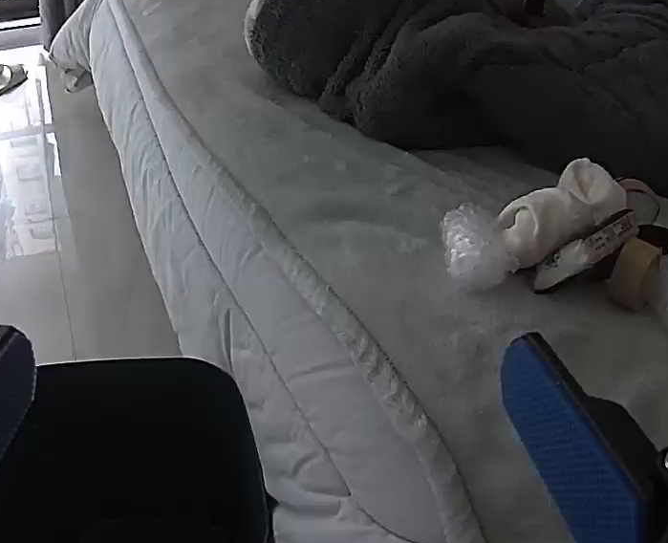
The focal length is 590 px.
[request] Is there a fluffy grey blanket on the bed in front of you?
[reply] Yes, there is.
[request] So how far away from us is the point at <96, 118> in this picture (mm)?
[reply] 1443 mm
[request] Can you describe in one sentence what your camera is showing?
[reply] A bed with pale bedding holds a fluffy dark grey blanket and a small cluster of items, including a rolled white cloth and crumpled clear plastic, with a shiny tiled floor to the left and my blue-padded gripper fingers in front.
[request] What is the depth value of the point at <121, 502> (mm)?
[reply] 620 mm
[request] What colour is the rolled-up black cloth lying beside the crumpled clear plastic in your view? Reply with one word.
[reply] White
